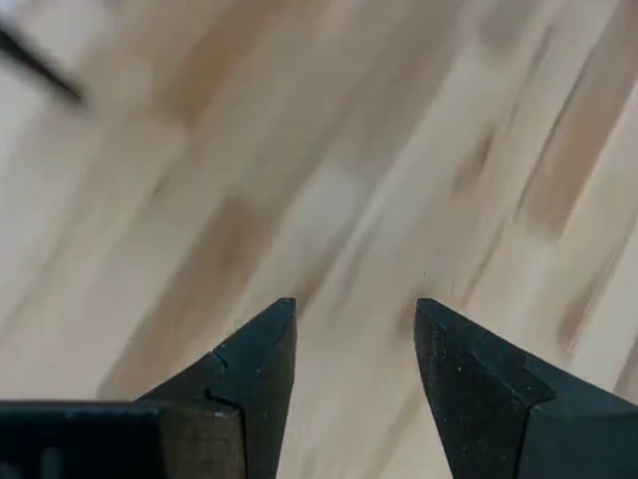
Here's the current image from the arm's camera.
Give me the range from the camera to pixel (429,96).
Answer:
around 32.5 cm
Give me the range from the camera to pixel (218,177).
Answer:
around 29.7 cm
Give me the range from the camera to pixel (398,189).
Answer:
around 31.1 cm
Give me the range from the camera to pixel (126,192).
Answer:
around 28.8 cm
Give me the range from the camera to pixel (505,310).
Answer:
around 30.8 cm
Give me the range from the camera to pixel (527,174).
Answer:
around 32.5 cm
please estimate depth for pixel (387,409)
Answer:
around 28.8 cm
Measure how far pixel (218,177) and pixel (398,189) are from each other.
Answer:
around 12.7 cm
